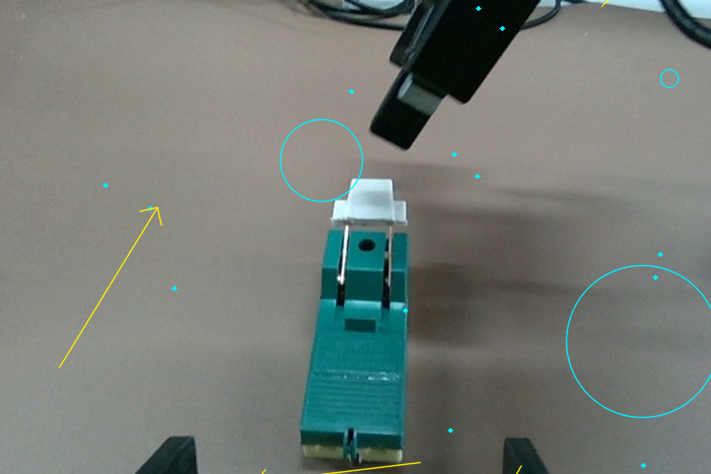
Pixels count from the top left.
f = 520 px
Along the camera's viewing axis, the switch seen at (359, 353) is 24 cm out.
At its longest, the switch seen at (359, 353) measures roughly 14 cm.
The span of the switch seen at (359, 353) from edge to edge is 4 cm.
